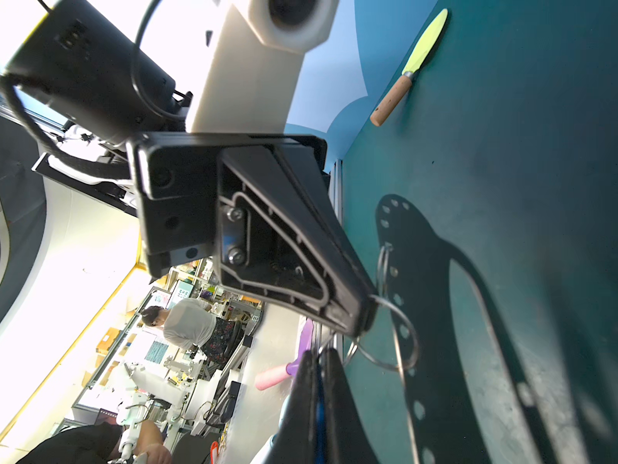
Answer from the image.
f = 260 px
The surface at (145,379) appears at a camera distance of 897 millimeters.
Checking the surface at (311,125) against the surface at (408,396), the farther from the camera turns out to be the surface at (311,125).
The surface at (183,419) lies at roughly 917 millimeters from the camera.
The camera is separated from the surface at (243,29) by 92 millimeters.
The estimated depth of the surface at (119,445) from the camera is 879 millimeters.
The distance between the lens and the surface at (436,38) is 358 millimeters.
